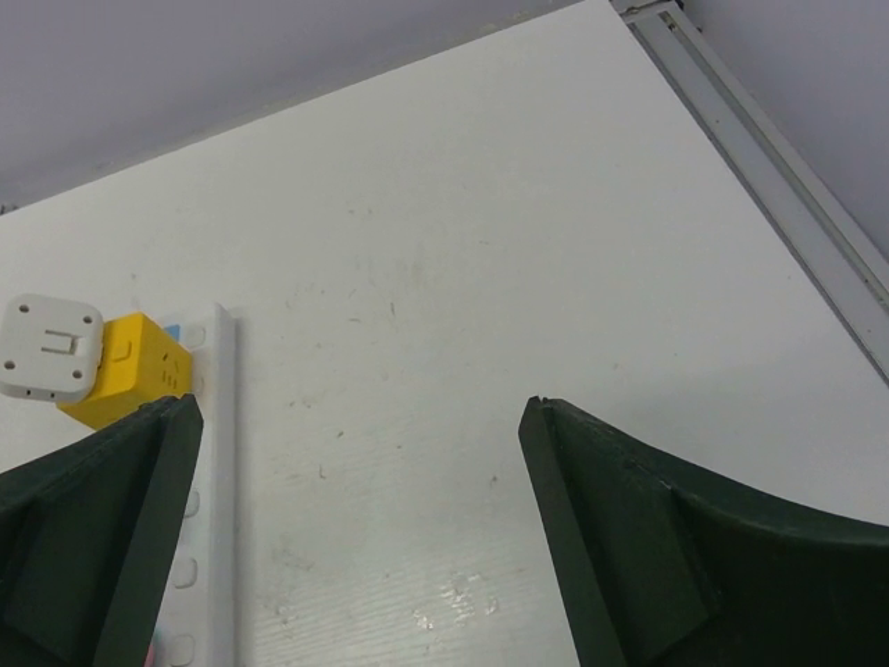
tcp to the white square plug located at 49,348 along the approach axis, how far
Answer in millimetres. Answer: 140 millimetres
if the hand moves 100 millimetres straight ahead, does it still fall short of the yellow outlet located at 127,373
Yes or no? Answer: Yes
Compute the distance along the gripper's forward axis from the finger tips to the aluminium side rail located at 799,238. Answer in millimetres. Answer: 220 millimetres
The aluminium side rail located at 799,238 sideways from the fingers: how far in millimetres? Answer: 288 millimetres right
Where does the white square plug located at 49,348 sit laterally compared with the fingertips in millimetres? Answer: 187 millimetres left
